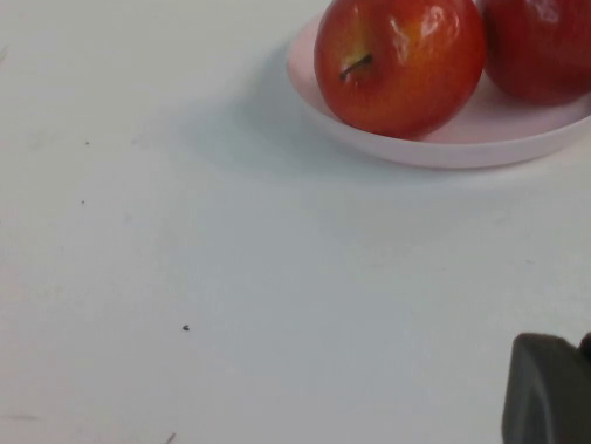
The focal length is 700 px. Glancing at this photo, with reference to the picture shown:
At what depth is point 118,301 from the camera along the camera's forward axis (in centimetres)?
30.2

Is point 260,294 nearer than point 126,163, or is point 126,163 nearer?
point 260,294

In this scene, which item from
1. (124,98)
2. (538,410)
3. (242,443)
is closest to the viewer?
(538,410)

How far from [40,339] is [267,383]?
3.88 inches

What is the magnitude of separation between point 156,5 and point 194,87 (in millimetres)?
124

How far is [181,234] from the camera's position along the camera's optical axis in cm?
33.0

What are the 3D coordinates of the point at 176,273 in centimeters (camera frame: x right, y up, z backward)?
(-5.3, -2.3, -31.1)

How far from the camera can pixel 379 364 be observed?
26.4 cm

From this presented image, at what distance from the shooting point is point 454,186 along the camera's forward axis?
1.106ft

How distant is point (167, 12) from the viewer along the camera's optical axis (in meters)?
0.51

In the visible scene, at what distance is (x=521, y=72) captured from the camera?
33.8 cm

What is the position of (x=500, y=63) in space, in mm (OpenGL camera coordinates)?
(98, 76, -342)

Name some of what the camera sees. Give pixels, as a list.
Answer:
- pink plate (311, 76)

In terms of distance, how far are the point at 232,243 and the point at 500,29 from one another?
0.523 ft

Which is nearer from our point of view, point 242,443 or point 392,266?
point 242,443

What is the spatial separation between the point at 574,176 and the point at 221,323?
0.587 feet

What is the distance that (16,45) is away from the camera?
0.49 m

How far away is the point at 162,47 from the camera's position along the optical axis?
468 millimetres
